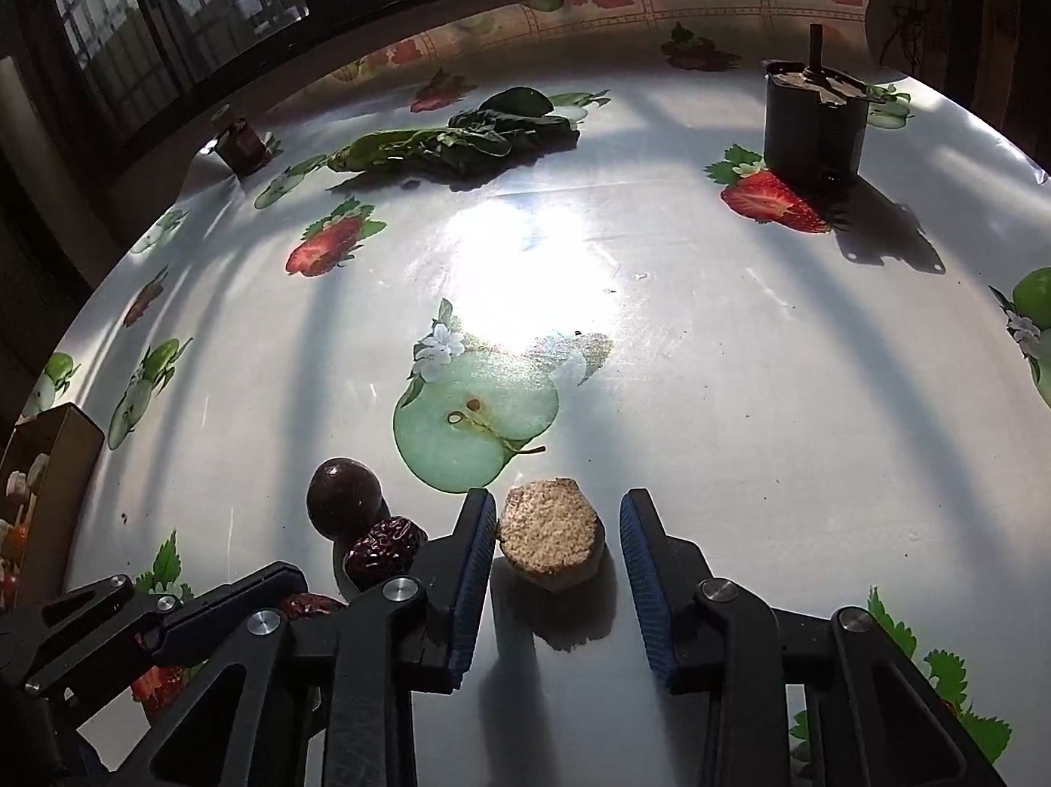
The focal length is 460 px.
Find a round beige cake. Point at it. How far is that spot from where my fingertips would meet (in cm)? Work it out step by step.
Where the fingertips would meet: at (557, 508), depth ≈ 12.9 cm
Round beige cake: at (550, 532), depth ≈ 11.1 cm
Ahead = object depth − fingertip depth = 11.1 − 12.9 = -1.8 cm
Right of the fingertips ≈ -0.2 cm
Down from the fingertips ≈ 0.1 cm
Distance = √(ahead² + right² + down²) = √((-1.8)² + (-0.2)² + 0.1²) = 1.8 cm
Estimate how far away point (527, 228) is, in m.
0.220
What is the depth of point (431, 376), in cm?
17.3
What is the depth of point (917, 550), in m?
0.097
